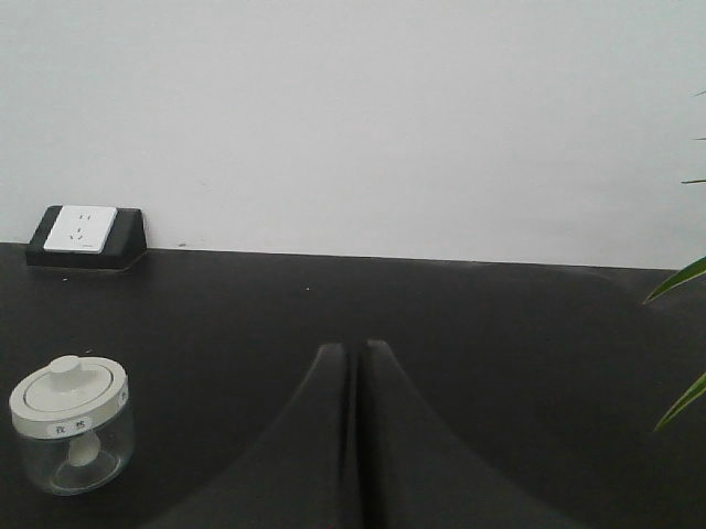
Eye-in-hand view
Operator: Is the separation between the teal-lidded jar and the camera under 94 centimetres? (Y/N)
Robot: I can't spot any teal-lidded jar.
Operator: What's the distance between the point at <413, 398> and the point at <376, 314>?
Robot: ~61.5 centimetres
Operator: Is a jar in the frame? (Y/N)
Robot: Y
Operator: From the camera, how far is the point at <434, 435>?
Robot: ~8.3 centimetres
